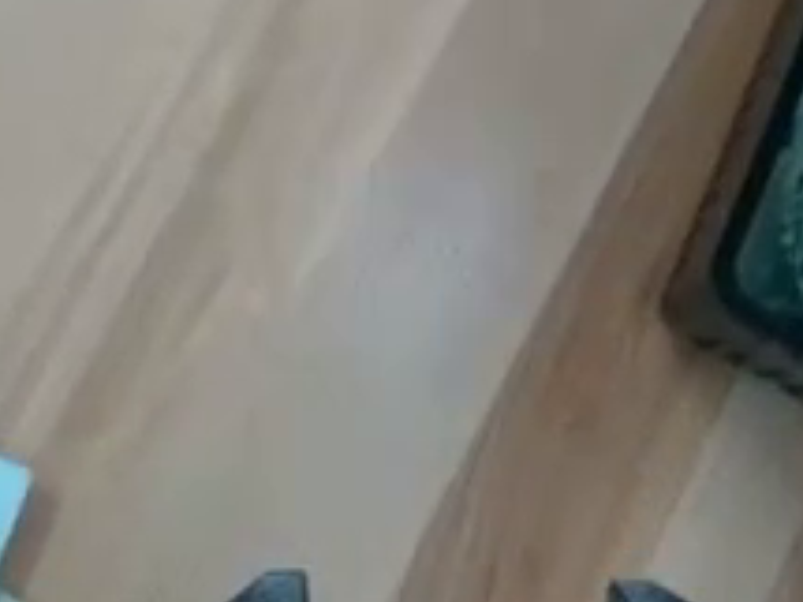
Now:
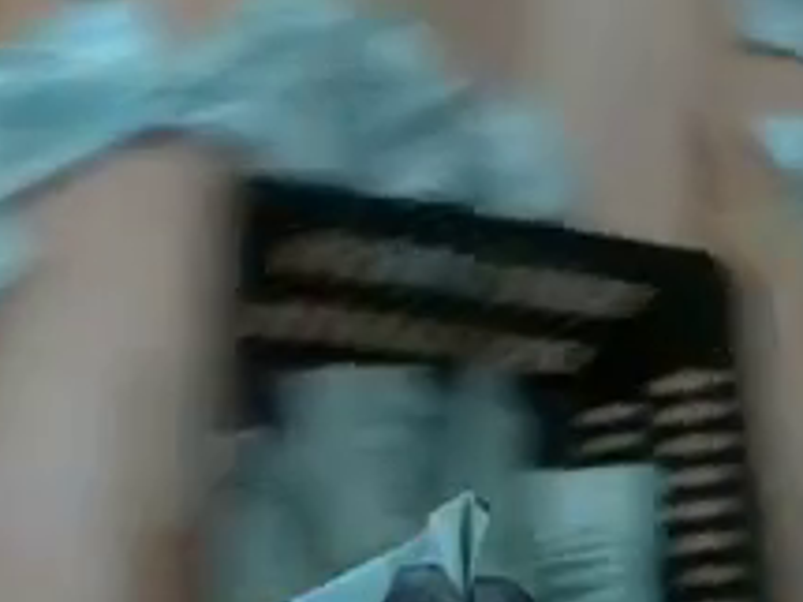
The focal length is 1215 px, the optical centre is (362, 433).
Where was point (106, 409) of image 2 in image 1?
out of view
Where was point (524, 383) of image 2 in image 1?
out of view
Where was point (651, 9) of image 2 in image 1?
out of view
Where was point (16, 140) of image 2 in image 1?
out of view
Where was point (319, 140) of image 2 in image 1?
out of view
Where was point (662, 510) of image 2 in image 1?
out of view
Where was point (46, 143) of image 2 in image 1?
out of view
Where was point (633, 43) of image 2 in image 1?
out of view
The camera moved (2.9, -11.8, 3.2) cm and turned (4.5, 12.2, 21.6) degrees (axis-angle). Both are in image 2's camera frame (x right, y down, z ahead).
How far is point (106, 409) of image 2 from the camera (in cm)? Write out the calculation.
Match in image 1: out of view, so can't triangulate
Depth ≈ 25.2 cm
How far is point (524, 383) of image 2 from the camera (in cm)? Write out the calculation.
Match in image 1: out of view, so can't triangulate
Depth ≈ 28.2 cm
